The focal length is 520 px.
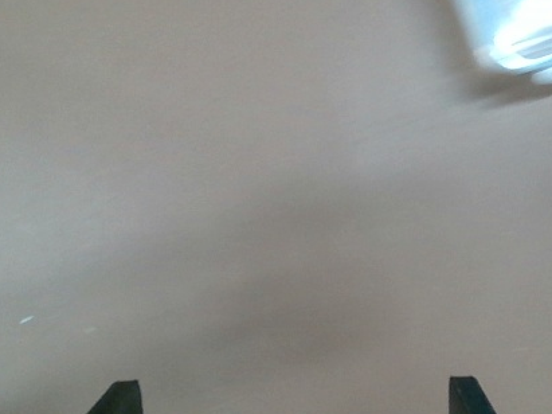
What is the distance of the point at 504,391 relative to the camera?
0.41m

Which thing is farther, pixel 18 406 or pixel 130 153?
pixel 18 406

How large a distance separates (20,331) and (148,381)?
0.12 metres

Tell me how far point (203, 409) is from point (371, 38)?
34.0 cm

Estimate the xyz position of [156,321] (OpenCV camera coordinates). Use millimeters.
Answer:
(-101, 98, 458)

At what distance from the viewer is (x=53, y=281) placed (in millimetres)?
472

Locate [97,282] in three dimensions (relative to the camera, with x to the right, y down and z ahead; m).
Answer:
(-0.152, 0.065, 0.464)

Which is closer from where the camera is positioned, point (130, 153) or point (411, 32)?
point (411, 32)

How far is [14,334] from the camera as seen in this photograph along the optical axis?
1.593 feet

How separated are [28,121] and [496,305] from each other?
0.41m

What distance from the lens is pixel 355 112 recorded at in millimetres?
400

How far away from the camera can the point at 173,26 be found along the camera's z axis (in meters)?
0.42

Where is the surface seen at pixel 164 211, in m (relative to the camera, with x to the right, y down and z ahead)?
(-0.091, 0.004, 0.443)

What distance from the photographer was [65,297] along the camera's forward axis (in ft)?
1.55

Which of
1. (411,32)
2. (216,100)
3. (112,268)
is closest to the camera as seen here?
(411,32)

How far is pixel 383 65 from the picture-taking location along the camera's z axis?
391mm

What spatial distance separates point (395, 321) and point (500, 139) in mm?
167

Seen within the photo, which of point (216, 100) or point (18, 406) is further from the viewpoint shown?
point (18, 406)

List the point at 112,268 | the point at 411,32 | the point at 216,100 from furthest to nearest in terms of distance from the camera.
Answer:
the point at 112,268 → the point at 216,100 → the point at 411,32

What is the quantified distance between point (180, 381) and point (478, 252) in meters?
0.27

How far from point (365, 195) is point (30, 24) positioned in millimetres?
310

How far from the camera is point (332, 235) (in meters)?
0.42

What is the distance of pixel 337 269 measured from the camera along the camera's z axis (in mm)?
420
